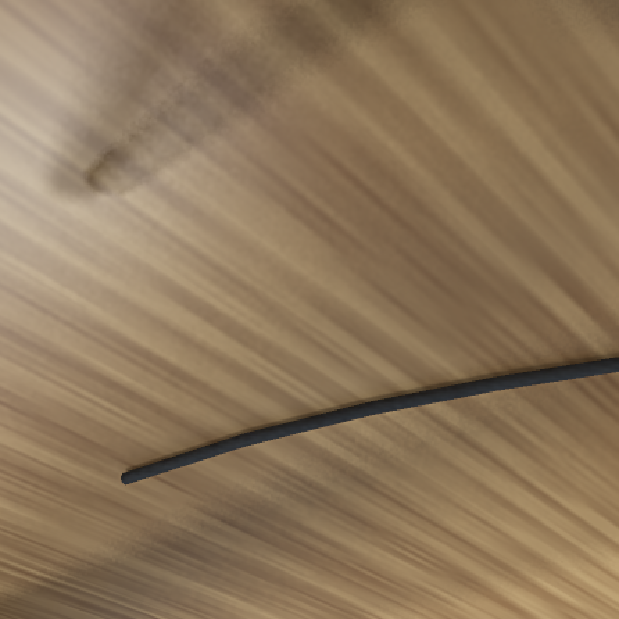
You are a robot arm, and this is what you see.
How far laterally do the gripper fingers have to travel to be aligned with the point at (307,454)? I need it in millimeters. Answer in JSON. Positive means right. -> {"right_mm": -13}
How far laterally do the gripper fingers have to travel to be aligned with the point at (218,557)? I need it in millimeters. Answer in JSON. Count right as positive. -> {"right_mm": -41}
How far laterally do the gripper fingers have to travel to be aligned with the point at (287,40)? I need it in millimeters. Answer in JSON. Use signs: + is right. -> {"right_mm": -10}
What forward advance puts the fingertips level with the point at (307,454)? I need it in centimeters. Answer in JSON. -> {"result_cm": 2.0}
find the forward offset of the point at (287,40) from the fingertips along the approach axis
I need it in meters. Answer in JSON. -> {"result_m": 0.023}
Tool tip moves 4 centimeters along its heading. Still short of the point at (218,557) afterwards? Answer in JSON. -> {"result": false}
